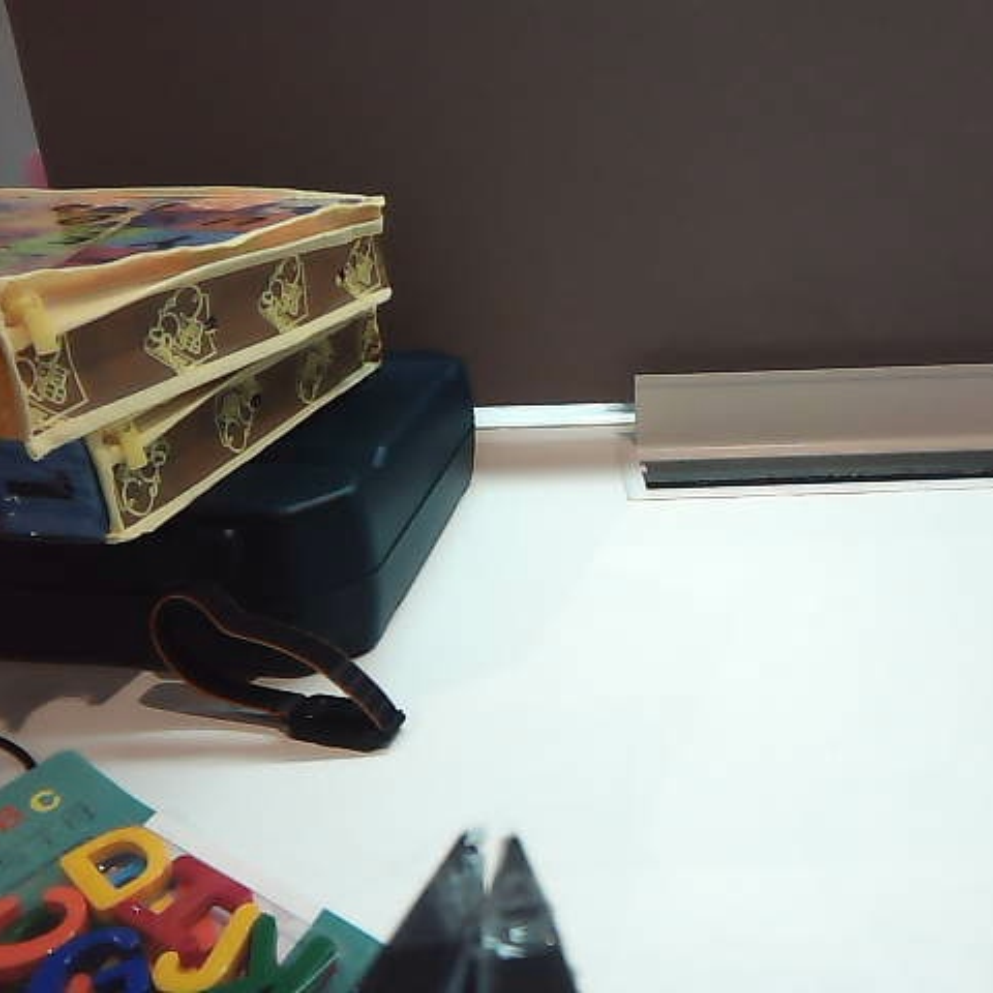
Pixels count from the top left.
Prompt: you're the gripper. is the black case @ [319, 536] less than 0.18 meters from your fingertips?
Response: no

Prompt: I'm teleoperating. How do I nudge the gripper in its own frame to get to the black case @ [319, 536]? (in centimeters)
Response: left: 11.1 centimeters / down: 14.2 centimeters / forward: 29.9 centimeters

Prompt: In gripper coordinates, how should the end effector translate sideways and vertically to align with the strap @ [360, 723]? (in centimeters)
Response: left: 8.6 centimeters / down: 20.1 centimeters

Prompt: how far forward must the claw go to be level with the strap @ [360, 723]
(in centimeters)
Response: 24.1 centimeters

